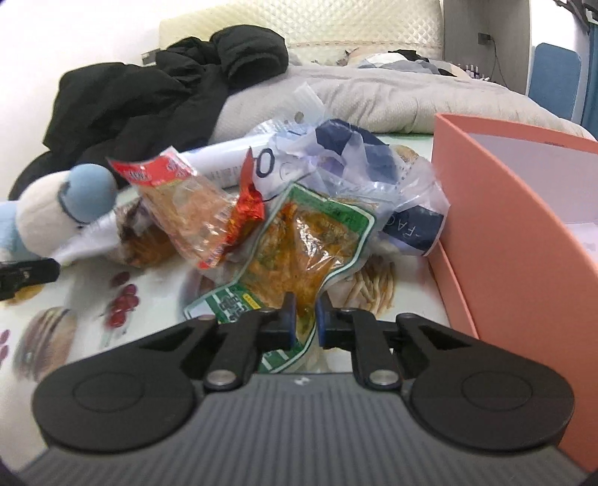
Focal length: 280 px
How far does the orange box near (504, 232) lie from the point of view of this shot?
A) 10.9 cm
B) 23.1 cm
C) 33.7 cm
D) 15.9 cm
A
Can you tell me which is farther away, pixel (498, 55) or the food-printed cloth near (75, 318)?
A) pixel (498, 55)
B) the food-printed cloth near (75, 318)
A
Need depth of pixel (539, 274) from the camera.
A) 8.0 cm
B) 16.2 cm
A
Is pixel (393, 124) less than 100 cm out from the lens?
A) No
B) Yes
B
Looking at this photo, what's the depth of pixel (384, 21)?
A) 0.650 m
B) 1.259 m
B
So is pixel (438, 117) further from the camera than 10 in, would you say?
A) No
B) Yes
A
